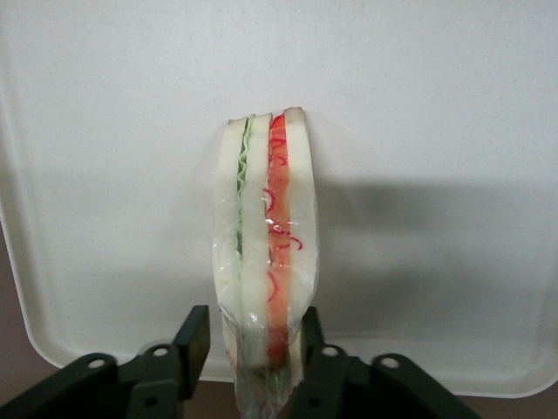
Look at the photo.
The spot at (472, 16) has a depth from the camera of 18.2 cm.
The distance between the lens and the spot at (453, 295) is 22.6 cm.
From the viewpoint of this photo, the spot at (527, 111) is 19.2 cm away.
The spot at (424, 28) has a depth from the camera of 18.5 cm.
